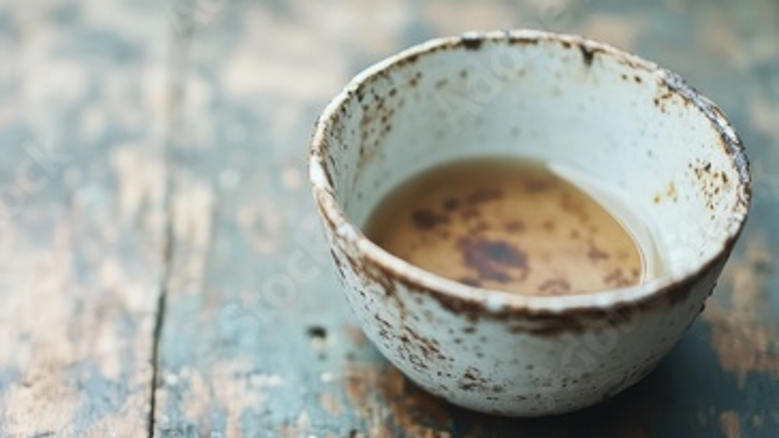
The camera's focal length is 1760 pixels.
[INFO] distant one of the bowl rim located at (502, 295), the white glazed bowl located at (553, 129): the white glazed bowl
[INFO] object width the white glazed bowl located at (553, 129): 4.5 in
[INFO] length of the bowl rim located at (502, 295): 4.1 in
[INFO] range the bowl rim located at (502, 295) to the white glazed bowl located at (553, 129): 4.3 in
